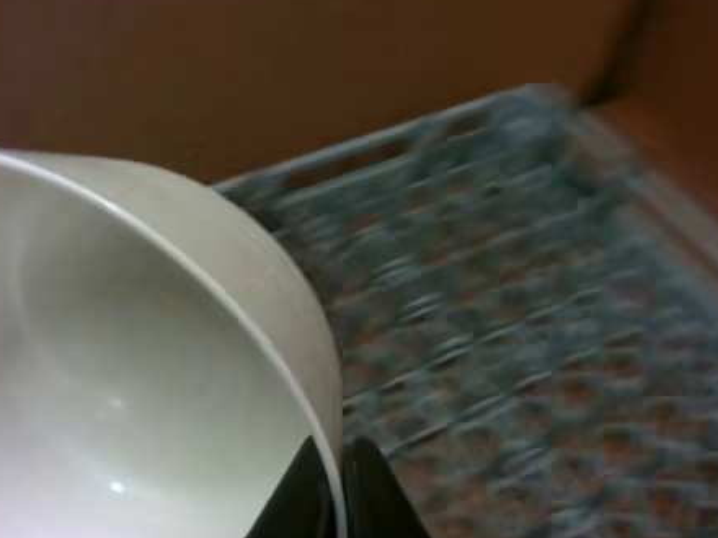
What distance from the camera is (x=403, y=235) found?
0.56m

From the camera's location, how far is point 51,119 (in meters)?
0.45

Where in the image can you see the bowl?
(33, 354)

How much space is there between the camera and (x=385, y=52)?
1.831 feet

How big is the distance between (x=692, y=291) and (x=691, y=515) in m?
0.19

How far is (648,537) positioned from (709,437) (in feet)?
0.32

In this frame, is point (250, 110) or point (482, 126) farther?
point (482, 126)

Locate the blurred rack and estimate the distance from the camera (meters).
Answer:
(537,305), 0.513 meters

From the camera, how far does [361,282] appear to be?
52.7cm

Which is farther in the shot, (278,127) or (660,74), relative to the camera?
(660,74)

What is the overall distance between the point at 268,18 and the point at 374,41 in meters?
0.12

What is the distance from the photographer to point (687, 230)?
1.602ft

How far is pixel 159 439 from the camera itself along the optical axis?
14.2 cm

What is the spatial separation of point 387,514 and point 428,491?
389mm

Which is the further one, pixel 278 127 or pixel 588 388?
pixel 278 127

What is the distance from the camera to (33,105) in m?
0.43

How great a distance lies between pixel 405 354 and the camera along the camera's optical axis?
0.49 meters

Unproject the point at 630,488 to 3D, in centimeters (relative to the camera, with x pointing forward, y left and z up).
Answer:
(41.4, -20.9, -17.0)

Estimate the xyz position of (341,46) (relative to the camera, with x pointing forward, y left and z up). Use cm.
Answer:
(52.8, 1.8, 22.3)
